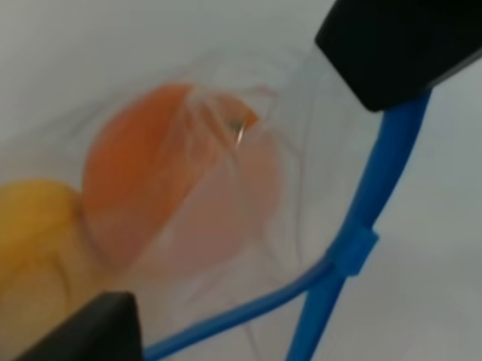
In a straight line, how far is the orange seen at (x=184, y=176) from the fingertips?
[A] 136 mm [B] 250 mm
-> B
